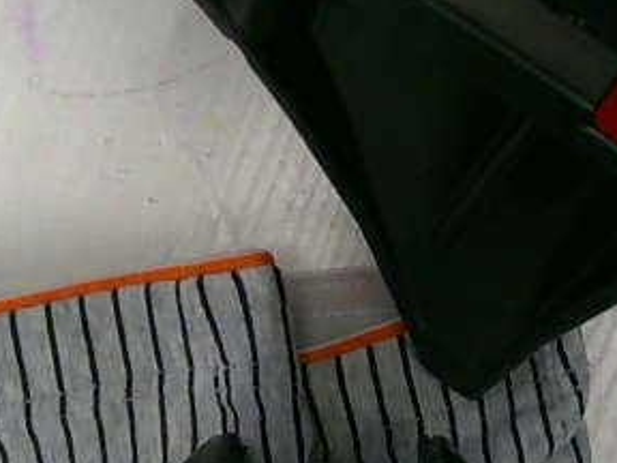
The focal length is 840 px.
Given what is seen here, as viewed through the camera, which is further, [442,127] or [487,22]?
[442,127]

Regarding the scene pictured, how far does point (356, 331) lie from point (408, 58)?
0.225ft

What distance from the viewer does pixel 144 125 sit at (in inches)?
6.68

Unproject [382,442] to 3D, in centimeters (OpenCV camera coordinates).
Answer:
(1.4, 4.1, 15.9)

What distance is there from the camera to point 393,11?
0.271ft

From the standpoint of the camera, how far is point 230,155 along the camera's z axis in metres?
0.17

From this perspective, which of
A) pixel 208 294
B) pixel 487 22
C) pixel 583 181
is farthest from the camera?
pixel 208 294

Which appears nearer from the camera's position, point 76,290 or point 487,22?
point 487,22

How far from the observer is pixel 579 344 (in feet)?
0.52

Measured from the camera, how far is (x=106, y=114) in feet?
0.56

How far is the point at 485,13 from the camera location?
0.258 ft

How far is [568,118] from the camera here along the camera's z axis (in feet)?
0.26

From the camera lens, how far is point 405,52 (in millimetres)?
110

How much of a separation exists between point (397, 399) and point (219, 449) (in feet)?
0.14

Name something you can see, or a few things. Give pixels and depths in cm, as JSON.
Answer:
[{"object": "orange-edged waistband", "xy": [3, 318], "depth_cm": 15.8}]

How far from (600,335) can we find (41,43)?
12.4 centimetres

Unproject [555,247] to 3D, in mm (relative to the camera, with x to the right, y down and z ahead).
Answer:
(35, 2, 116)
